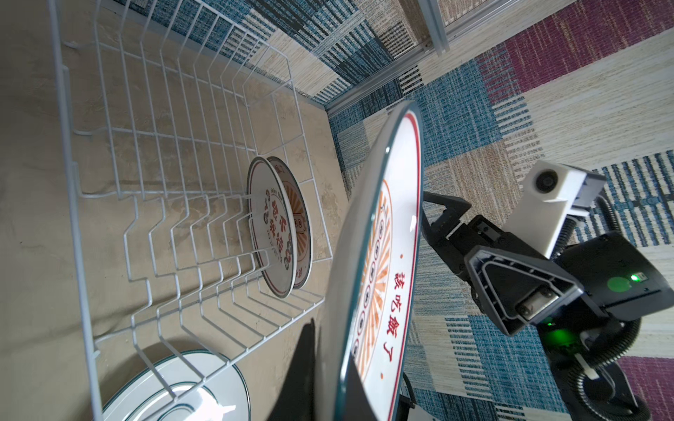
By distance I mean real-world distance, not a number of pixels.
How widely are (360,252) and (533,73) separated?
736 mm

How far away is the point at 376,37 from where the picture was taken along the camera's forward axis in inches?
24.05

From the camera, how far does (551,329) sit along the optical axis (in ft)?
0.853

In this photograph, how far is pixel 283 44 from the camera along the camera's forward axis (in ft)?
1.818

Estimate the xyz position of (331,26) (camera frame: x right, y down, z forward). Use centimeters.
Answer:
(1.9, -38.2, 54.3)

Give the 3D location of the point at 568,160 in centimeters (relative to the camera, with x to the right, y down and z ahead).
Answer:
(54.0, -8.8, 51.9)

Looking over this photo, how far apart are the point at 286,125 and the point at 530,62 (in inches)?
23.48

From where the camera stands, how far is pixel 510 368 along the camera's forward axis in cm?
59.6

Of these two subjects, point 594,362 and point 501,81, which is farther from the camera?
point 501,81

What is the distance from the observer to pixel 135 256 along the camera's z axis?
11.78 inches

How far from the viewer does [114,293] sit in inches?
10.84

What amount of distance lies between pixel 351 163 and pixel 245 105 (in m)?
0.423

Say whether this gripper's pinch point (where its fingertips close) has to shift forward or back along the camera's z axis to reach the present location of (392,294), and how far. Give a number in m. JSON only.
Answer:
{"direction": "forward", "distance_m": 0.079}

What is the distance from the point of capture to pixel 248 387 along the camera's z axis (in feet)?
1.204

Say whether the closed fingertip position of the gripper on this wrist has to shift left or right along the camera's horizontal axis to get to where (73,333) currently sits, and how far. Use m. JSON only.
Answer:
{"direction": "left", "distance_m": 0.258}

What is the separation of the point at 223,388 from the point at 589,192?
0.470m

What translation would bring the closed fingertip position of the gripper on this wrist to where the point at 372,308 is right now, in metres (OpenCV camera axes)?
(0.031, 0.010, 0.053)

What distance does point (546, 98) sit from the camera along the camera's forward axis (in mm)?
534

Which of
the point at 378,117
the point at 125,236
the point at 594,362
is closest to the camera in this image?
the point at 594,362

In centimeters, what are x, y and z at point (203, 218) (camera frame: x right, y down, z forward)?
(-19.4, 2.3, 38.1)

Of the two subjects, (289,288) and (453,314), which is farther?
(453,314)

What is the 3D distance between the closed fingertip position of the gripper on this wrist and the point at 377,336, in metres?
0.078

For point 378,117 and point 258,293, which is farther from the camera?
point 378,117

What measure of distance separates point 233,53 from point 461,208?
1.710 ft

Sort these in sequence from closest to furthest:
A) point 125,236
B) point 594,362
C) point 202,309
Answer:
point 594,362 → point 125,236 → point 202,309

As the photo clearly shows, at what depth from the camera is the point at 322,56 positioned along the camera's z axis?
62.1 centimetres

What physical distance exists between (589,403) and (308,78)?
765mm
